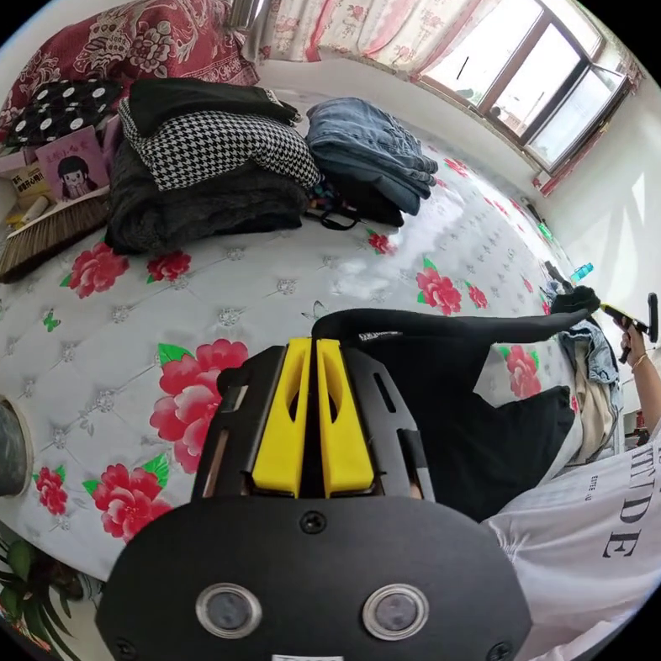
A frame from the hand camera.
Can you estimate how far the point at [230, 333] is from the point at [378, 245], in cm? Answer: 40.8 centimeters.
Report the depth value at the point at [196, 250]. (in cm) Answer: 39.1 centimeters.
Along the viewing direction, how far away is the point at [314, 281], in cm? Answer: 44.6 centimeters.
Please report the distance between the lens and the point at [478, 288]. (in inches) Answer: 25.0 inches.
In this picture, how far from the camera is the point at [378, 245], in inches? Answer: 22.0 inches.
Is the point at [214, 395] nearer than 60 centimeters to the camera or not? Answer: Yes.
